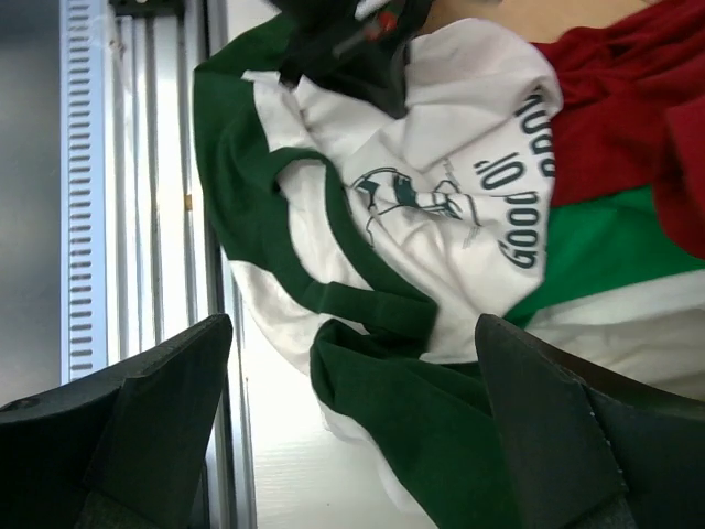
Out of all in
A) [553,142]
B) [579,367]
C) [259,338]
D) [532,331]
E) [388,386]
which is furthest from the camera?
[259,338]

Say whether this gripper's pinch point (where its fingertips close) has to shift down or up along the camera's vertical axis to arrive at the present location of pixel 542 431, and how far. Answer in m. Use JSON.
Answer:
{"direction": "down", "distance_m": 0.017}

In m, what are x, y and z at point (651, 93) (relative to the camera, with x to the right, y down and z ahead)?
(0.181, -0.108, 0.262)

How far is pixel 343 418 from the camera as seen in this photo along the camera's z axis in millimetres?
217

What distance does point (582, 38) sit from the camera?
36.0 cm

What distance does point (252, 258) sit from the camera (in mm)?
365

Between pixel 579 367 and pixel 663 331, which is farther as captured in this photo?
pixel 663 331

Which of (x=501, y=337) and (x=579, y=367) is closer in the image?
(x=579, y=367)

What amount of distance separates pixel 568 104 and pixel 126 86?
38.4 cm

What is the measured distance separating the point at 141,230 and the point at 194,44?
18.6 centimetres

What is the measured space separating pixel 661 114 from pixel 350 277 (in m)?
0.226

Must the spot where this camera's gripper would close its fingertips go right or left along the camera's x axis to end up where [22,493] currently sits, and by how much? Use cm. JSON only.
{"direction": "left", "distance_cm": 4.5}

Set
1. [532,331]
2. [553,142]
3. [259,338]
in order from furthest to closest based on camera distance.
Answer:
[259,338]
[532,331]
[553,142]

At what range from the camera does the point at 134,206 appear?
0.384 metres

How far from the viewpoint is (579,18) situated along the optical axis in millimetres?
411

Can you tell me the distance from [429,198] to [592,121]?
0.131 meters

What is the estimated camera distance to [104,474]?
0.249ft

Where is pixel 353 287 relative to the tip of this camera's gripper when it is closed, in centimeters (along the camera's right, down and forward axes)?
(-0.1, -0.6, 16.8)

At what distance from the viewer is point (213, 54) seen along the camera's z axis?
40.8cm

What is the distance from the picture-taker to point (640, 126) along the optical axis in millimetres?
265

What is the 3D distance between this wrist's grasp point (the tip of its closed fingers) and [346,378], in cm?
8.1

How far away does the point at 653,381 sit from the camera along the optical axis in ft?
1.171

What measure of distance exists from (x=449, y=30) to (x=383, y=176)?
0.413 feet

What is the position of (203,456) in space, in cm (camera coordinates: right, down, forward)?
(-4.5, 5.4, 12.4)

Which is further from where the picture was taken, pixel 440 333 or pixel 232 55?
pixel 232 55

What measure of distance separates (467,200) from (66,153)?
1.180ft

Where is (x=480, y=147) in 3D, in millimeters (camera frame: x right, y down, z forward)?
(88, -87, 305)
